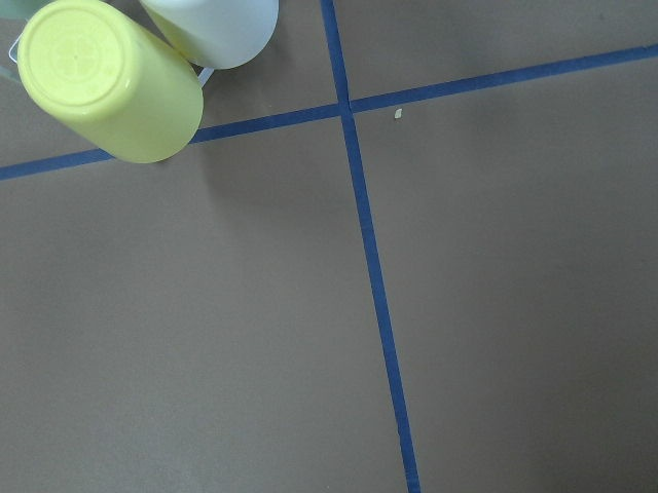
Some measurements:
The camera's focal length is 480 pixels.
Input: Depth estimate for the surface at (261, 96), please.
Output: It's 37 centimetres away.
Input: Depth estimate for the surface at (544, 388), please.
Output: It's 38 centimetres away.
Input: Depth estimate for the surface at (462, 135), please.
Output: It's 37 centimetres away.
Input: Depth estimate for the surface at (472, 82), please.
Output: It's 37 centimetres away.
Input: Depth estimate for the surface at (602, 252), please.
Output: It's 37 centimetres away.
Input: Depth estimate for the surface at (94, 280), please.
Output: It's 38 centimetres away.
